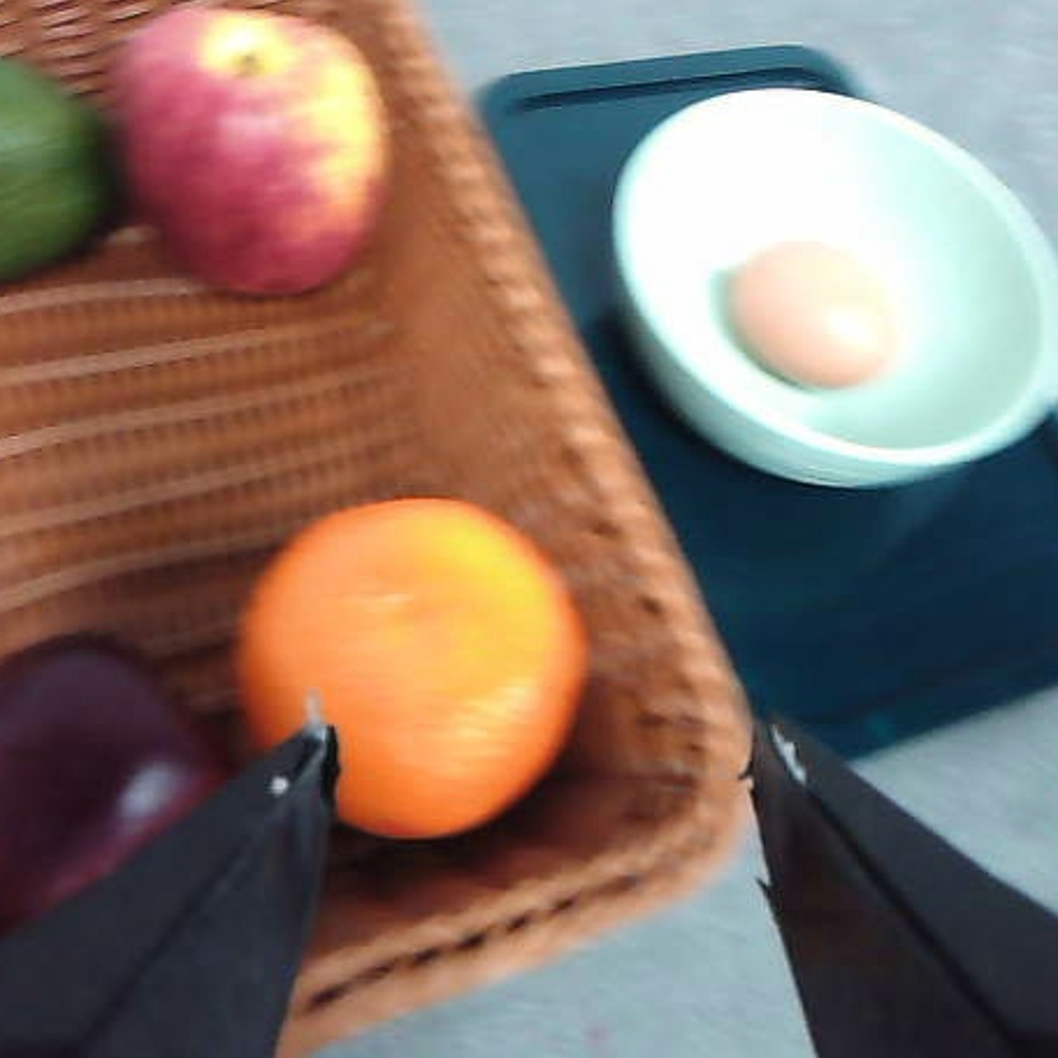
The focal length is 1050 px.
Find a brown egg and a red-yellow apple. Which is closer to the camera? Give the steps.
Brown egg: pixel (810, 314), depth ~ 34.8 cm
Red-yellow apple: pixel (254, 117), depth ~ 27.0 cm
Comparison: 27.0 < 34.8
Answer: red-yellow apple
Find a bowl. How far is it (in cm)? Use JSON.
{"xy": [743, 175], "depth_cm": 36.0}
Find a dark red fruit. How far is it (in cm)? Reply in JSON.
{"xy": [68, 762], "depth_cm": 20.1}
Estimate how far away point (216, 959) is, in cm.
9.2
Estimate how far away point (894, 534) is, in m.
0.348
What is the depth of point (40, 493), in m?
0.284
